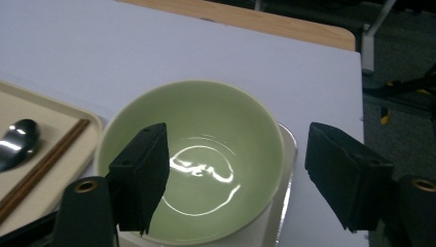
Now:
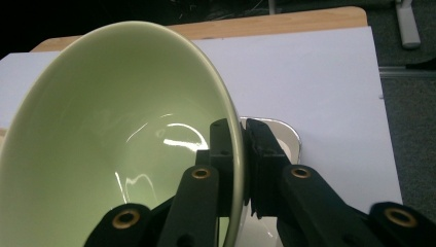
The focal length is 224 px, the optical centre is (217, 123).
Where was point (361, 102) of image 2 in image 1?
[344, 120]
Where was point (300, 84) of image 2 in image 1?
[295, 91]
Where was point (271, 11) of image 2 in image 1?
[257, 4]
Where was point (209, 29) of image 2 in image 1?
[209, 10]
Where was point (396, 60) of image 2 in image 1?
hidden
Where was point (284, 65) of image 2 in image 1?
[282, 69]
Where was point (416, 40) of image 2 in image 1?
[371, 68]
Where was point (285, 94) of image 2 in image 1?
[281, 97]
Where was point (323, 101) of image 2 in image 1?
[313, 111]
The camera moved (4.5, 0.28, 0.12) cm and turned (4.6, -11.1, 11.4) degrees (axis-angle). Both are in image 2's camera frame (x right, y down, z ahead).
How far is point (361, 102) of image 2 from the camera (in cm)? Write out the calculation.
In image 1: (344, 120)
Lens distortion: small
With the camera's turn undone = (344, 120) rotated by (-4.6, 11.1, -11.4) degrees = (407, 105)
Parallax in x = 407 - 361 = 46 px
Pixels from centre = 407 - 217 = 190 px
Depth = (focal length × move right - pixels from centre × move ahead) / parallax = (224 × 4.5 - 190 × 0.12) / 46 = (1008 - 22.8) / 46 = 985.2 / 46 = 21.4 cm
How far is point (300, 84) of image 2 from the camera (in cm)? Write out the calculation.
In image 1: (295, 91)
Lens distortion: small
With the camera's turn undone = (295, 91) rotated by (-4.6, 11.1, -11.4) degrees = (339, 87)
Parallax in x = 339 - 300 = 39 px
Pixels from centre = 339 - 217 = 122 px
Depth = (focal length × move right - pixels from centre × move ahead) / parallax = (224 × 4.5 - 122 × 0.12) / 39 = (1008 - 14.64) / 39 = 993.36 / 39 = 25.5 cm
